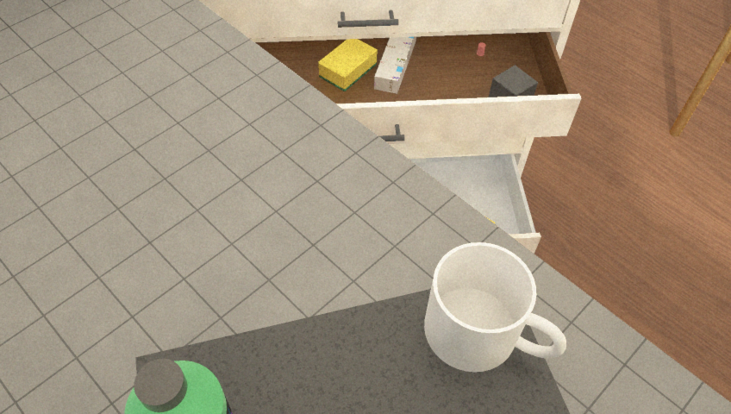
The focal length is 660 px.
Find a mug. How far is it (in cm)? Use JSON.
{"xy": [484, 303], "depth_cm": 60.4}
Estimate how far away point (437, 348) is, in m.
0.567
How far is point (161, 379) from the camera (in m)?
0.407
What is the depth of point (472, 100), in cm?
114.8
